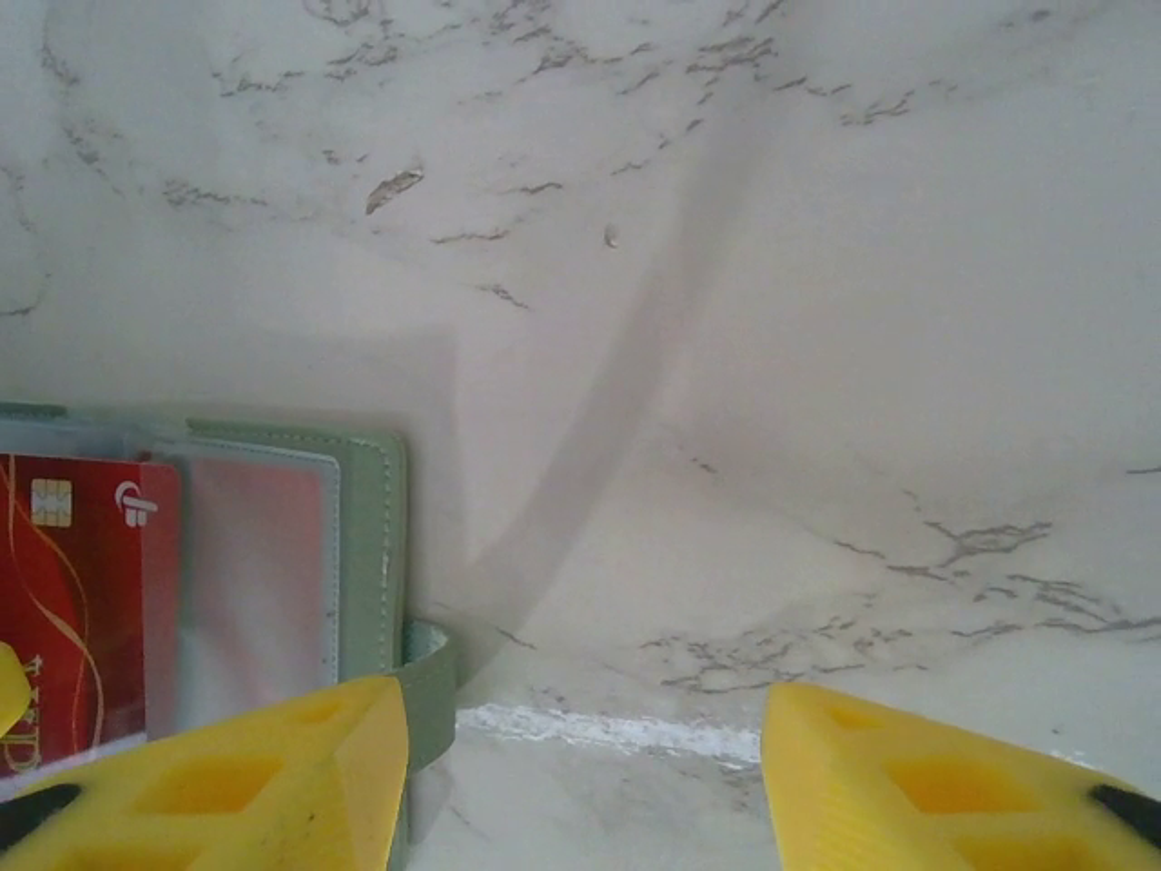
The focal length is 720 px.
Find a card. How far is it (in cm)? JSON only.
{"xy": [91, 527], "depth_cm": 16.2}
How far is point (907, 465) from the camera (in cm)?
12.0
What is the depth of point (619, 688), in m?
0.142
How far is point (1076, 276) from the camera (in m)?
0.110
